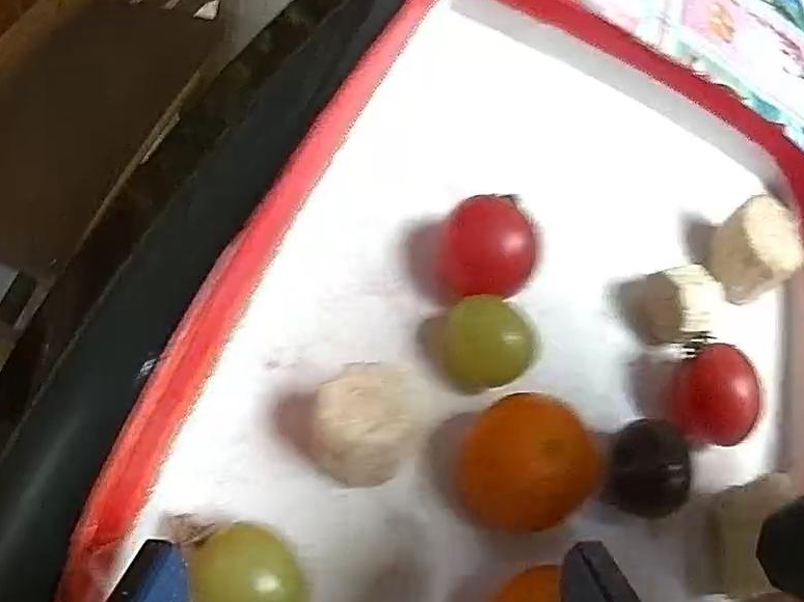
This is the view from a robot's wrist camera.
Is the red tomato at <487, 242> narrow enough to go between the gripper's fingers at their full opening of 5 cm?
[A] No
[B] Yes
Answer: B
i need to know: does the tray at <493, 87> go farther from the camera or closer to the camera when it's moved to the green grape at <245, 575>?
[A] farther
[B] closer
Answer: B
Relative to the photo, should the green grape be pushed down or up so it arrives at the tray at <493, 87>?
[A] up
[B] down
Answer: A
Which way must the tray at <493, 87> move to reach the green grape, left or right?
[A] right
[B] left
Answer: B
Hey, in this wrist-cam shot, is the red tomato at <487, 242> down or up from the green grape?
[A] up
[B] down
Answer: A
select one, left or right: which side of the red tomato at <487, 242> is the green grape on in the picture?
[A] left
[B] right
Answer: A
